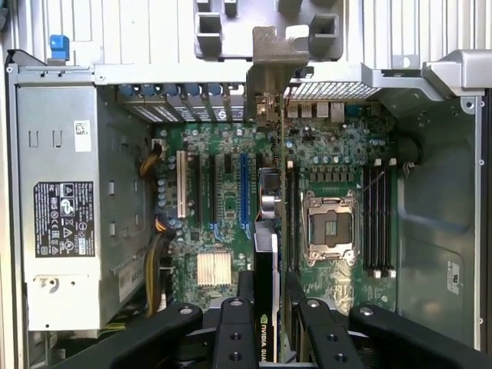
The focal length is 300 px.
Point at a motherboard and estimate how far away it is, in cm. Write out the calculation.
Position in the image: (337, 146)
Edges: (156, 212), (395, 206)
Size in the image = sqrt((395 - 156)**2 + (212 - 206)**2) = 239 px
Actual size ~ 31.9 cm
Distance = focal length * actual size / size in the image = 300 * 31.9 / 239 = 40.0 cm
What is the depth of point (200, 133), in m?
0.398
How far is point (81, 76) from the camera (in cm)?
24.8
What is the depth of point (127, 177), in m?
0.320
